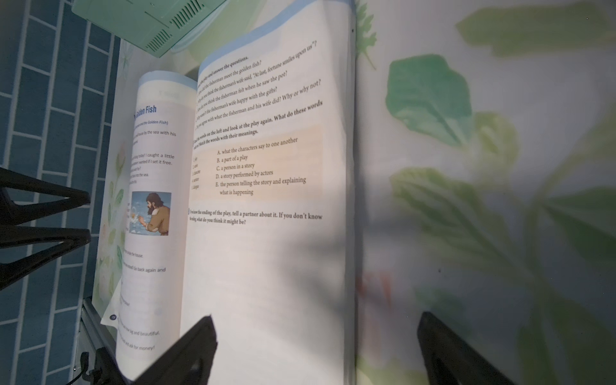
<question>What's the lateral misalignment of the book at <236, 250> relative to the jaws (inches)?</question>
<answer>left: 2.0in</answer>
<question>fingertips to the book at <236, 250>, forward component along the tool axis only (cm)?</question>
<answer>5.5cm</answer>
